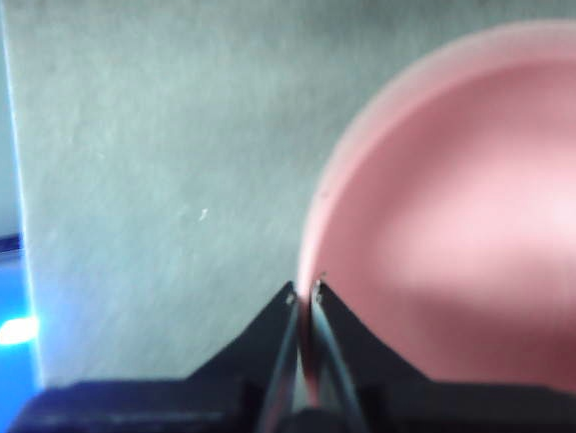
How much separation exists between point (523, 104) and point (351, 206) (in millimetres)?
64

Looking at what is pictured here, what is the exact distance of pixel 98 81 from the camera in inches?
9.07

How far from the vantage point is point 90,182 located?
22.6 cm

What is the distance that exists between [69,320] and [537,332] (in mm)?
203

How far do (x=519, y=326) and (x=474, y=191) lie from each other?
5.1 centimetres

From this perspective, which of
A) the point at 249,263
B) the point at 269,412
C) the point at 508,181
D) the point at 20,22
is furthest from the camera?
the point at 20,22

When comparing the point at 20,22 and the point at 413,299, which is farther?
the point at 20,22

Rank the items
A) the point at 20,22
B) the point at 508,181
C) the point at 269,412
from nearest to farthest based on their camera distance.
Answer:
the point at 269,412
the point at 508,181
the point at 20,22

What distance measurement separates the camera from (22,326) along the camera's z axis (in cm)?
23.2

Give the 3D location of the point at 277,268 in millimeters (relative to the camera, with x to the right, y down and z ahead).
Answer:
(-5, 25, 215)

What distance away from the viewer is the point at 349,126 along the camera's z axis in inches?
8.54

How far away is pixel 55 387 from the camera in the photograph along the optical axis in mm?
219

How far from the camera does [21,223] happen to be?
0.229 m

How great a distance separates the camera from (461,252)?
16.0 centimetres

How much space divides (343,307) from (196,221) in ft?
0.408

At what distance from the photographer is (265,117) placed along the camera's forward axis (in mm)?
221

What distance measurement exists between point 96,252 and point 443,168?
0.543 feet

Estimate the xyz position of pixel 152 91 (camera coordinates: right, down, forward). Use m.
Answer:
(-0.068, -0.063, 0.227)

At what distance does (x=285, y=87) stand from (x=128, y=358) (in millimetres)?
150

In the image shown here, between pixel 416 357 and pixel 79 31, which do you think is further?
pixel 79 31

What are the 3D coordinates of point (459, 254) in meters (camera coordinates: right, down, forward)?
(0.062, 0.014, 0.160)

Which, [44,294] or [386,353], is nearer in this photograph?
[386,353]

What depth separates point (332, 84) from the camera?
0.219 m
